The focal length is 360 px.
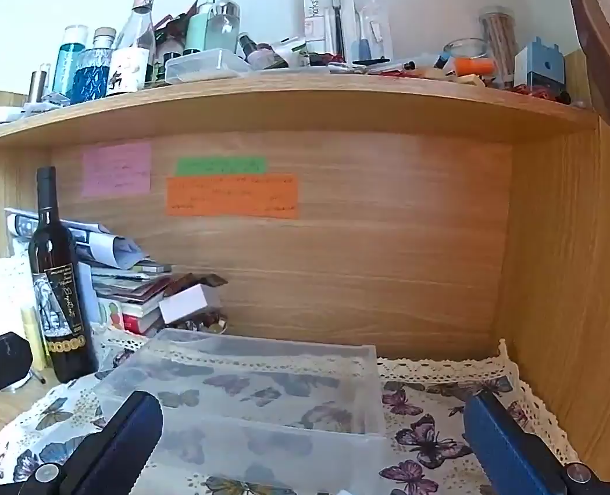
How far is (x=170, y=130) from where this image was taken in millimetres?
480

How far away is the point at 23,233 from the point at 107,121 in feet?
0.791

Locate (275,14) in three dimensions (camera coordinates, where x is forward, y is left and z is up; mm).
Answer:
(488, 48, 377)

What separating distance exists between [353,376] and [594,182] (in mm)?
378

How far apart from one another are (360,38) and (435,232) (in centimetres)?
30.0

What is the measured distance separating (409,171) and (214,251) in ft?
1.026

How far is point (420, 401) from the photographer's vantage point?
1.266 ft

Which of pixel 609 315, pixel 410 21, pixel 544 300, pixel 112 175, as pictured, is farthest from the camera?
pixel 112 175

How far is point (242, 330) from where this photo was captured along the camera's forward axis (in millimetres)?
557

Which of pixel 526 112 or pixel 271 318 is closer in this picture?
pixel 526 112

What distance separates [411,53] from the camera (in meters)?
0.472

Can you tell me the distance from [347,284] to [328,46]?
34.6 cm

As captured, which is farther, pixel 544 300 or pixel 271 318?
pixel 271 318

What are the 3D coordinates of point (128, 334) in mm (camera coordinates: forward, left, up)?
(451, 249, -116)

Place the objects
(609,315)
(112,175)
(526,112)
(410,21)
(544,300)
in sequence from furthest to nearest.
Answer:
1. (112,175)
2. (410,21)
3. (544,300)
4. (526,112)
5. (609,315)

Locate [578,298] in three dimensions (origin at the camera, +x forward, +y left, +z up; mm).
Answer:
(281, -274, -41)

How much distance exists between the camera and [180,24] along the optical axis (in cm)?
42.0

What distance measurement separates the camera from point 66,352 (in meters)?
0.386

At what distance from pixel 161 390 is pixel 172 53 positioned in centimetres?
42.0

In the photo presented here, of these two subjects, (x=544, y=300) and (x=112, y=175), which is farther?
(x=112, y=175)

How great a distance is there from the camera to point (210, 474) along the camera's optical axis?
0.265 metres

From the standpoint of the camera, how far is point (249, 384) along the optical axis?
0.428m

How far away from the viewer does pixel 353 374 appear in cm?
45.5
